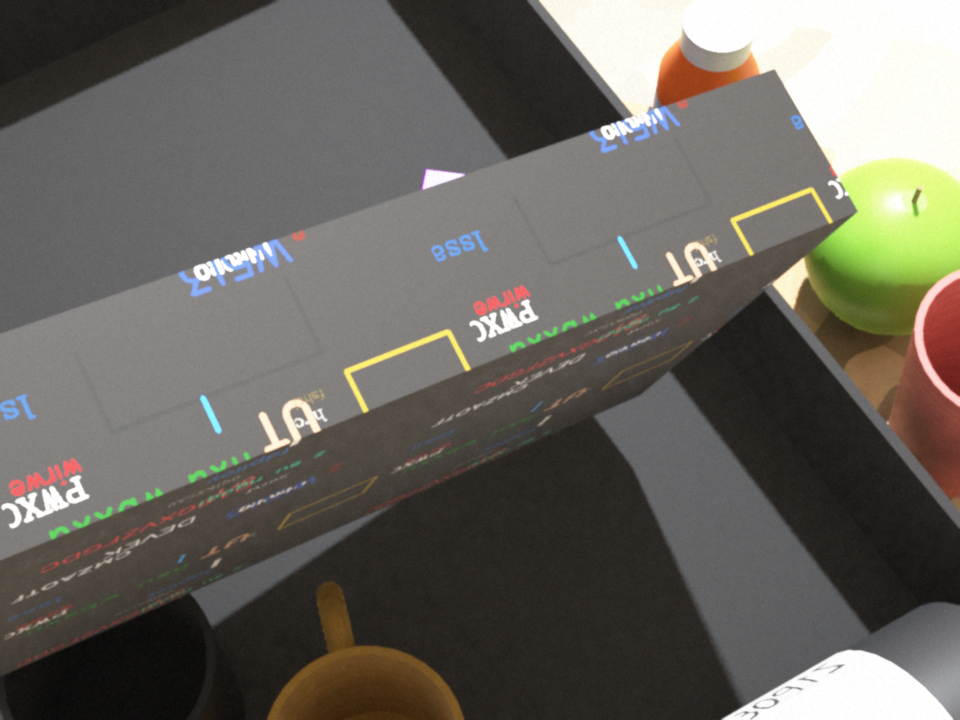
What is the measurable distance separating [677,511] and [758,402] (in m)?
0.064

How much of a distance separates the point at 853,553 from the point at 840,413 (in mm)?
68

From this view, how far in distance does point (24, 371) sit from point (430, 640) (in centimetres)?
27.8

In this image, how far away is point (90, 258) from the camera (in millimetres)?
713

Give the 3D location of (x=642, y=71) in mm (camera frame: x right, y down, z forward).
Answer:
(80, -141, 766)

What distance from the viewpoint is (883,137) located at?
2.452ft

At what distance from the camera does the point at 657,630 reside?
2.068 feet

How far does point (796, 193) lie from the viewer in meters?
0.487

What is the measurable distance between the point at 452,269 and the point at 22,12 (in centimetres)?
38.0

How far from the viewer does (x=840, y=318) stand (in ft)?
2.221

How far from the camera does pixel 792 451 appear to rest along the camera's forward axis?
2.189ft

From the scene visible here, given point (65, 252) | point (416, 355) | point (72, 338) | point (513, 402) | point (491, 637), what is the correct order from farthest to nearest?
point (65, 252) → point (491, 637) → point (513, 402) → point (416, 355) → point (72, 338)

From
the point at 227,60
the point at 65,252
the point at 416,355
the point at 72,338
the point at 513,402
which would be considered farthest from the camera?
the point at 227,60

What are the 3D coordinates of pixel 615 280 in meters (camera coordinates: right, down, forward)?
(0.039, -0.023, 0.455)

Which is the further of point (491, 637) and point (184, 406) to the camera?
point (491, 637)

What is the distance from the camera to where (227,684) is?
0.572 m

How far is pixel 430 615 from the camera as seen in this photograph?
633 millimetres

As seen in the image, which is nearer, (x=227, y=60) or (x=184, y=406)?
(x=184, y=406)

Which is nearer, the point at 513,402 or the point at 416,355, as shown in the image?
the point at 416,355

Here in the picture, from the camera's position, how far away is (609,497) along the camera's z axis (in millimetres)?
657

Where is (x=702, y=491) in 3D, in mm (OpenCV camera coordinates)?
(94, 55, 659)

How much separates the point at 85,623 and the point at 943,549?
316 mm

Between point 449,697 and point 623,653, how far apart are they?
0.111 m
